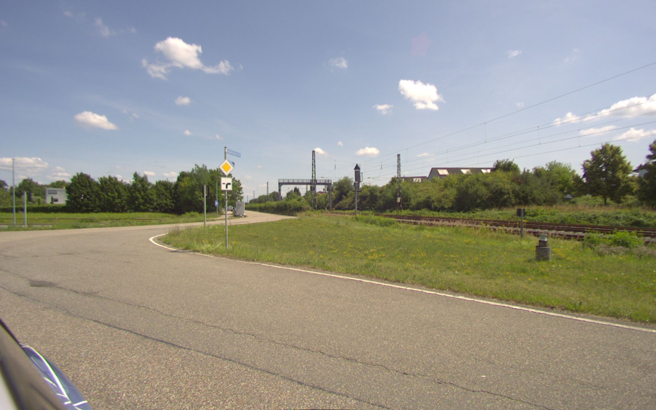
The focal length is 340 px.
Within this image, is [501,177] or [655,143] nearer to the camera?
[655,143]

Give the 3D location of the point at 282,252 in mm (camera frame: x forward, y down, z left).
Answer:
(10508, 1456, 1238)

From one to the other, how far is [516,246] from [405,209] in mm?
53655

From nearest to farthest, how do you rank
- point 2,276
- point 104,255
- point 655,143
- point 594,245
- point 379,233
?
point 2,276 → point 104,255 → point 594,245 → point 379,233 → point 655,143

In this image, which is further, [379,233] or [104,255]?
[379,233]

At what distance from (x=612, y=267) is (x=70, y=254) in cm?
1526

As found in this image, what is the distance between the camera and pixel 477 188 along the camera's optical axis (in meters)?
48.2

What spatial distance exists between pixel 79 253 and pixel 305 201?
47546 millimetres

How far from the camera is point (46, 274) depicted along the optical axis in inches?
287

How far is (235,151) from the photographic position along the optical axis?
1178 cm

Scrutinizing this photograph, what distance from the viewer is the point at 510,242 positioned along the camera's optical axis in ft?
51.8

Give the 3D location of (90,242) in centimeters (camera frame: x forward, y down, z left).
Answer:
(1397, 155, 955)

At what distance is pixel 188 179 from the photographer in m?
70.3

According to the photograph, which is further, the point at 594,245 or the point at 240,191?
the point at 240,191

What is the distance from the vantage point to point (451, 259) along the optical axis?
9330mm

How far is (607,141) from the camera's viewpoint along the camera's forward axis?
3936cm

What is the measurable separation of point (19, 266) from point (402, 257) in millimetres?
9812

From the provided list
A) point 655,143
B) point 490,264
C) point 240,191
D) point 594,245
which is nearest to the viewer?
point 490,264

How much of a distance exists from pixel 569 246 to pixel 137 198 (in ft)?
278

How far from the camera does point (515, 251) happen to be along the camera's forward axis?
12204 mm

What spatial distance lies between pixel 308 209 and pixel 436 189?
26871 mm

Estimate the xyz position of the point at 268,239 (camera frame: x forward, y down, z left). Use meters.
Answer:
(15.91, 1.62, 2.55)

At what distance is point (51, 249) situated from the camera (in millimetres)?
11422
